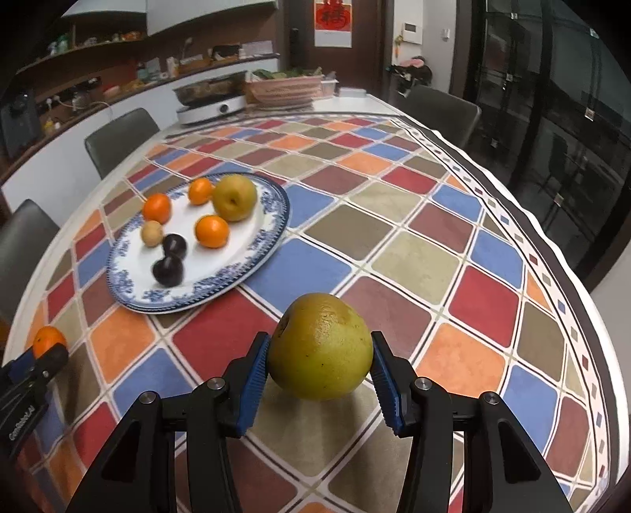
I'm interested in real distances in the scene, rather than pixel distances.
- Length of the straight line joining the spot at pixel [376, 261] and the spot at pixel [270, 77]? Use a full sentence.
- The estimated distance from the spot at pixel [270, 77] to the spot at pixel [376, 261] is 80.0 centimetres.
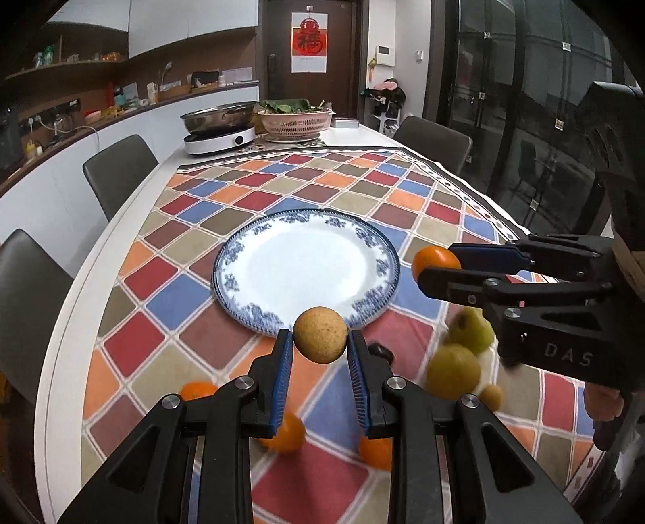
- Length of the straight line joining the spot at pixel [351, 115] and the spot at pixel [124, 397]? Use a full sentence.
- The estimated distance from the spot at pixel [124, 397] to the spot at pixel [351, 115] is 258.4 centimetres.
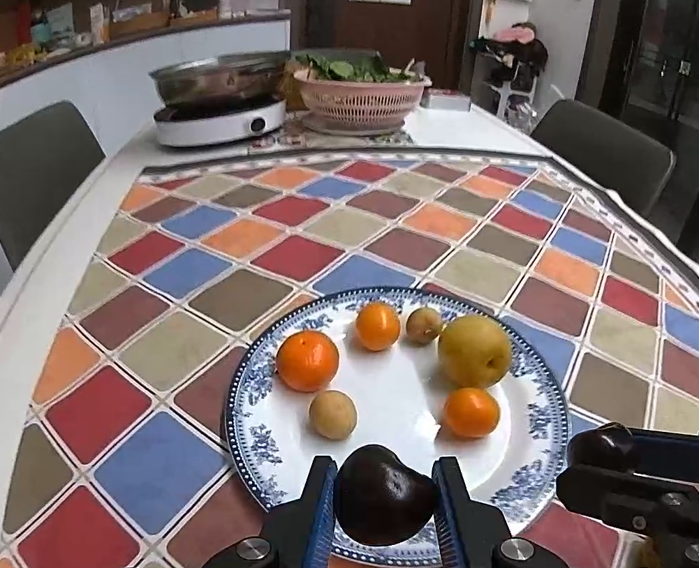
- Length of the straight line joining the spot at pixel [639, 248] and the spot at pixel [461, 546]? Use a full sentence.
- The estimated distance from the spot at pixel [461, 546] to the spot at pixel [639, 248] is 55.1 centimetres.
